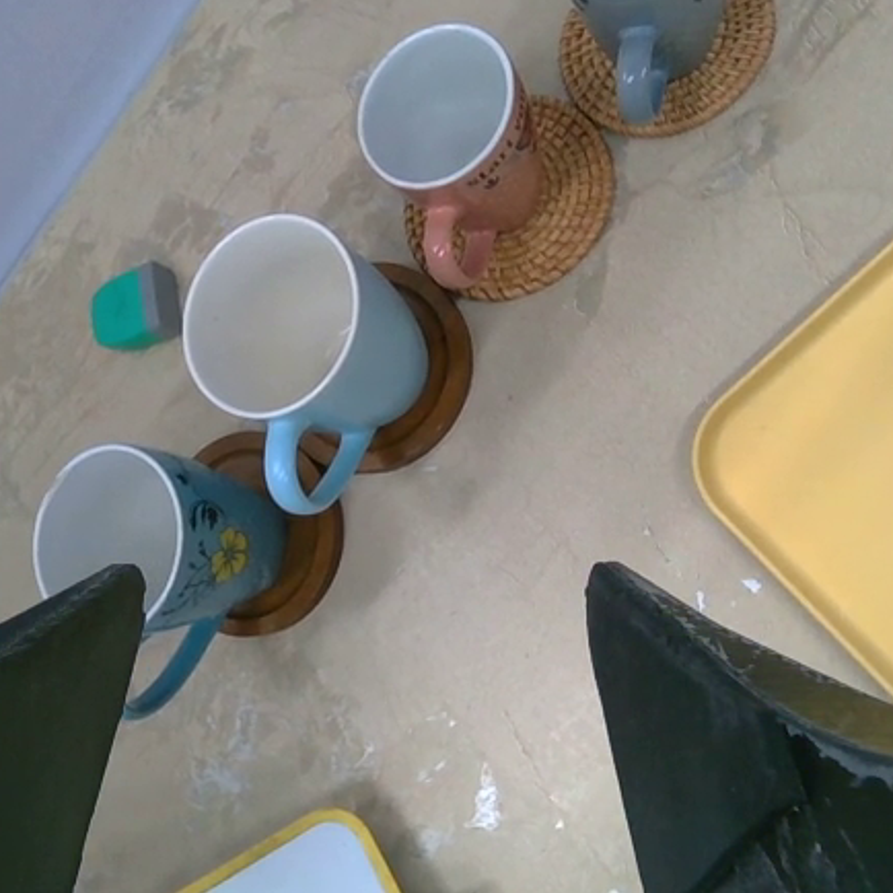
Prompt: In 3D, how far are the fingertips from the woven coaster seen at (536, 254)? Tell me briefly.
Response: It's 276 millimeters.

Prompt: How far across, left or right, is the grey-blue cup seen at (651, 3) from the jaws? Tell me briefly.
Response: Looks like 101 millimeters right.

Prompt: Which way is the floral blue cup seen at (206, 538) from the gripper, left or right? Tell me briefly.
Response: Left, no doubt.

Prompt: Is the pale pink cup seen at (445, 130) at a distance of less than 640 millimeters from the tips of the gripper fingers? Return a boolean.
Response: True

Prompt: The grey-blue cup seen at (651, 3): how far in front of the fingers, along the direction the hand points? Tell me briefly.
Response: Close to 240 millimeters.

